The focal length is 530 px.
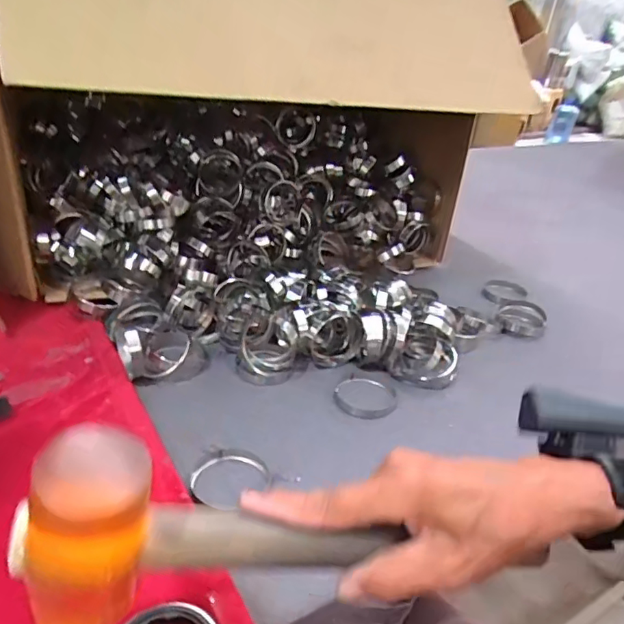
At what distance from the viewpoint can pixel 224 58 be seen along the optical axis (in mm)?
793

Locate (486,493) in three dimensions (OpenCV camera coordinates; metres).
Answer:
(0.093, 0.097, 0.281)

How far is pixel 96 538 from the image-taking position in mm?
243

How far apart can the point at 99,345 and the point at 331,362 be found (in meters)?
0.282

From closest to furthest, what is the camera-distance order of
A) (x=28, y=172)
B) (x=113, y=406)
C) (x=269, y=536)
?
(x=269, y=536) < (x=113, y=406) < (x=28, y=172)

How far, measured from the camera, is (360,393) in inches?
24.13

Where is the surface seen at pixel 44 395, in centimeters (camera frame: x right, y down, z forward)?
(-27.7, 8.6, 54.3)

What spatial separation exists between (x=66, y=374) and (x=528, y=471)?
480 millimetres

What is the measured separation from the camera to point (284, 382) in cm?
62.3

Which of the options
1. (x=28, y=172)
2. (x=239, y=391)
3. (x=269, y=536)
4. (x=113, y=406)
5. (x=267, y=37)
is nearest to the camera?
(x=269, y=536)

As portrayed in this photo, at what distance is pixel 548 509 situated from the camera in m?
0.286

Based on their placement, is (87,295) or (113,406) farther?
(87,295)

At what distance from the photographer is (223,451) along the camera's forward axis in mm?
510

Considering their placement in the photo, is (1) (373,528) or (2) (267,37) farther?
(2) (267,37)

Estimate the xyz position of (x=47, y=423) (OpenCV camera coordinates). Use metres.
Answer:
(-0.251, 0.106, 0.499)

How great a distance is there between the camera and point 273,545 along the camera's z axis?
11.06 inches

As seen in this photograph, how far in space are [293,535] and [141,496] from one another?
84 millimetres

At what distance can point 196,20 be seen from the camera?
0.754 metres

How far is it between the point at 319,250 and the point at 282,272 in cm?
19.6

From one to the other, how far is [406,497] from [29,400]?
1.396 ft

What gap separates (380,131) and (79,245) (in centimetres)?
59.1

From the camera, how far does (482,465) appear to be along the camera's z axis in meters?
0.304

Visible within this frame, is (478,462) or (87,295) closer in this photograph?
(478,462)
